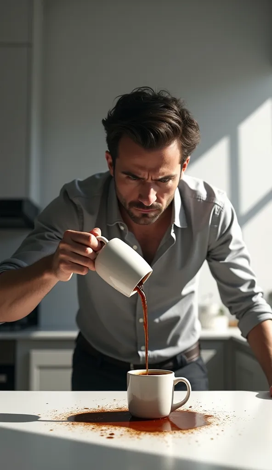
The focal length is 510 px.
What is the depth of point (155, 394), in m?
1.040
